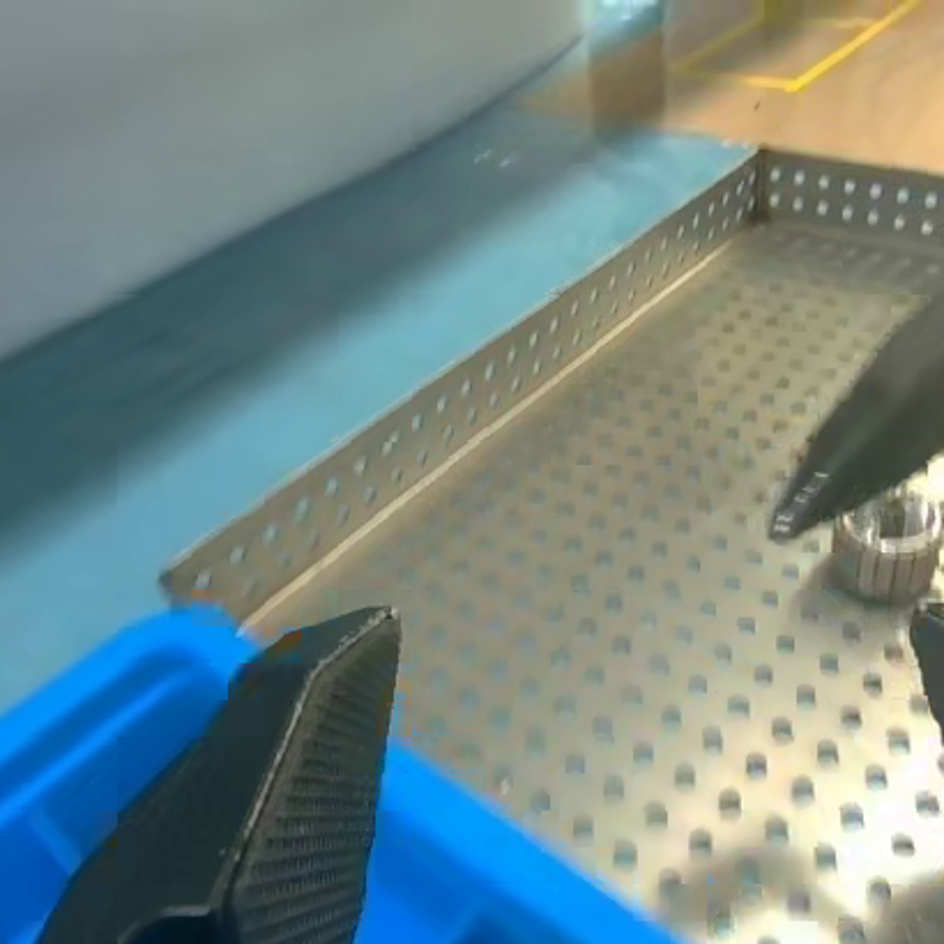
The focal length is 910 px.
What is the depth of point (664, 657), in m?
0.30
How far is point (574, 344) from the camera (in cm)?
43.4
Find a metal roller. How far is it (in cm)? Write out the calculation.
Pixel: (889, 539)
Opposite edges: (832, 547), (940, 547)
Apparent span = 940 - 832 = 108 px
True span ~ 3.4 cm
Distance from the camera = focal length * true span / apparent span = 910 * 3.4 / 108 = 28.6 cm
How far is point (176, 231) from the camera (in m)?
0.57
